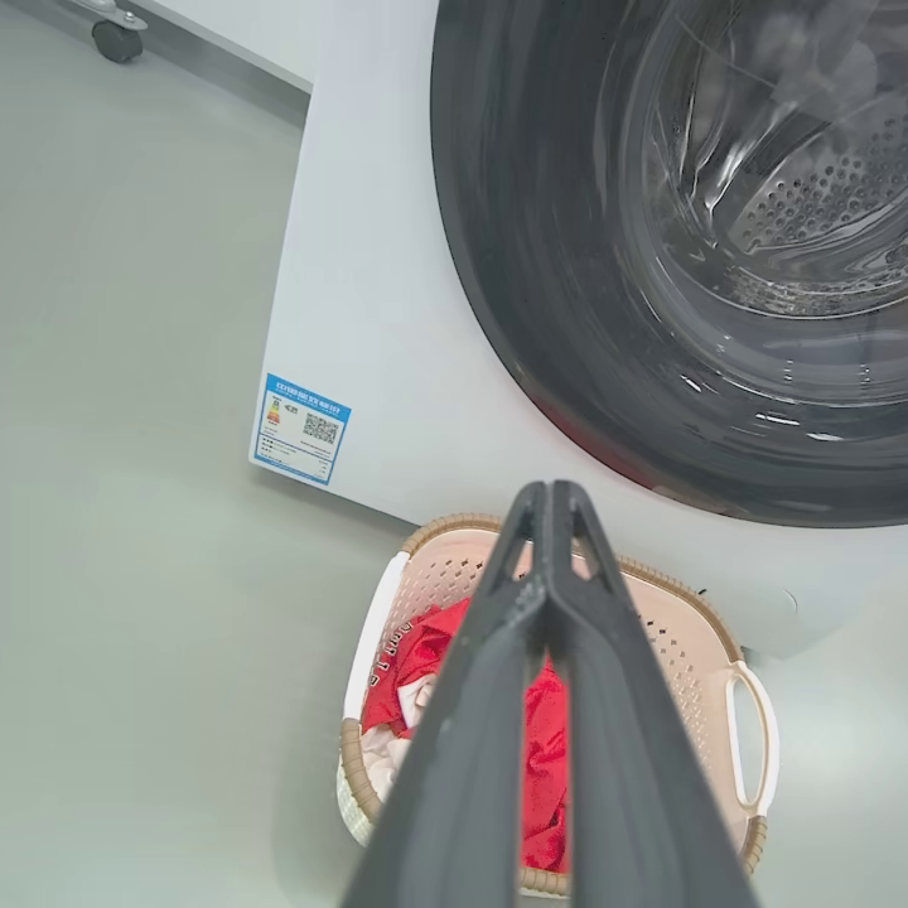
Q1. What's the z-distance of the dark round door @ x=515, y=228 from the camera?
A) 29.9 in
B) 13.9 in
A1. B) 13.9 in

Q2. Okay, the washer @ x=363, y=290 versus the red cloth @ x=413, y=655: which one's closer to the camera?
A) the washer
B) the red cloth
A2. A) the washer

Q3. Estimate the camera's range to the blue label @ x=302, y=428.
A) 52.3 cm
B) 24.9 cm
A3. A) 52.3 cm

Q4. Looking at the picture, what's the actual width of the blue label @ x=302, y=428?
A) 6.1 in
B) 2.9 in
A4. B) 2.9 in

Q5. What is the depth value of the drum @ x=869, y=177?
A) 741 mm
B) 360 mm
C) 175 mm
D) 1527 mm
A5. B) 360 mm

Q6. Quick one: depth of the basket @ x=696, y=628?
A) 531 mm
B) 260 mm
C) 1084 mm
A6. A) 531 mm

